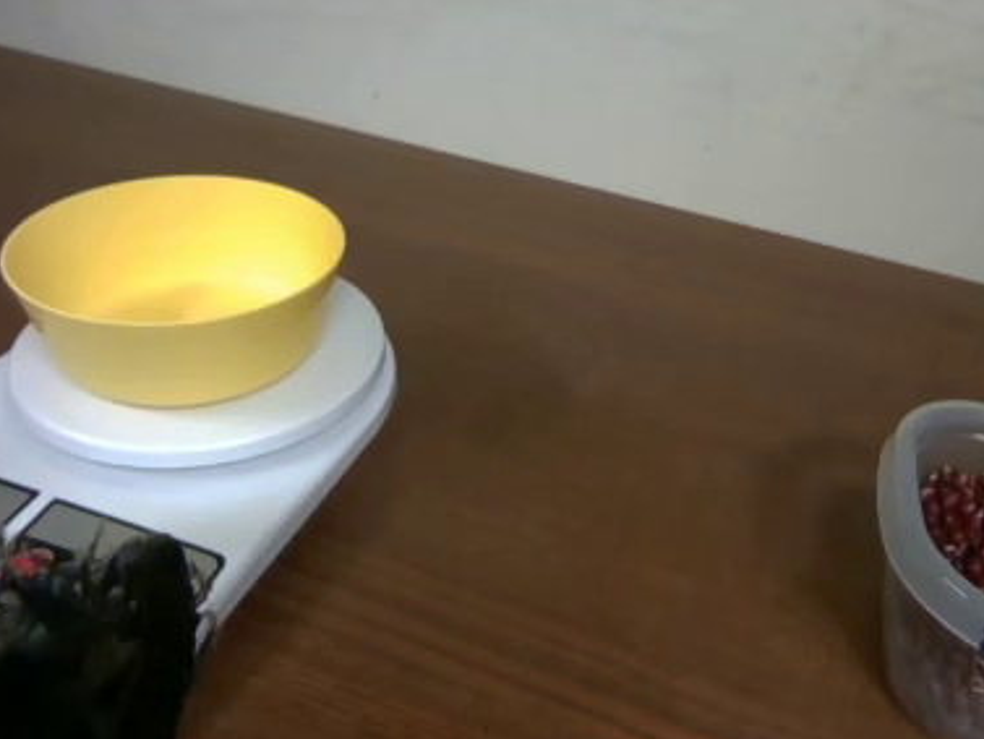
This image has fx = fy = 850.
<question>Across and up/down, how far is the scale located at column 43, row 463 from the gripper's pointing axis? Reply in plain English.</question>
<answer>Go 7.9 inches left and 4.4 inches down.</answer>
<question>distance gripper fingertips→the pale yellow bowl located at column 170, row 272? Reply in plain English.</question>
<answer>Distance is 13.2 inches.</answer>
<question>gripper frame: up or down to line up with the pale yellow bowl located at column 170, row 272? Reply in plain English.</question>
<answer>Move down.</answer>
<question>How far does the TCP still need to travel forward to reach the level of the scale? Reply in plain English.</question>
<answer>About 6.7 inches, forward only.</answer>
